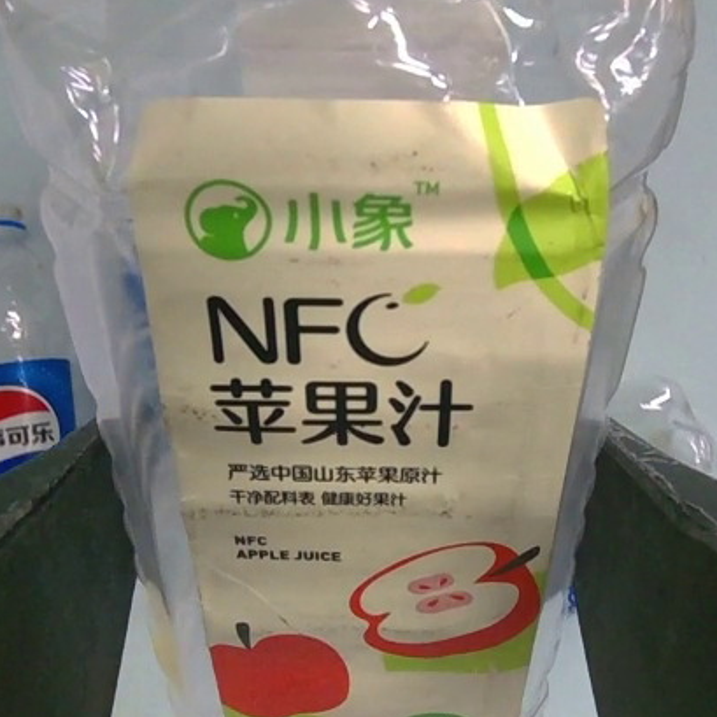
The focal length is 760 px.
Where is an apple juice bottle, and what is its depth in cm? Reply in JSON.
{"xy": [349, 86], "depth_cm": 8.0}
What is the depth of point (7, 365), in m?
0.380
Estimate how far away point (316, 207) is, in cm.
8.0
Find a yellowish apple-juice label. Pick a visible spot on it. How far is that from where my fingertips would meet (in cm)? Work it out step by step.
Where the fingertips would meet: at (361, 410), depth ≈ 14.9 cm
Yellowish apple-juice label: at (370, 232), depth ≈ 8.1 cm
Forward = object depth - fingertip depth = 8.1 - 14.9 = -6.8 cm
Right of the fingertips ≈ 0.2 cm
Down from the fingertips ≈ -2.7 cm
Total distance = √(forward² + right² + down²) = √((-6.8)² + 0.2² + (-2.7)²) = 7.3 cm
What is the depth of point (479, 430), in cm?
9.4
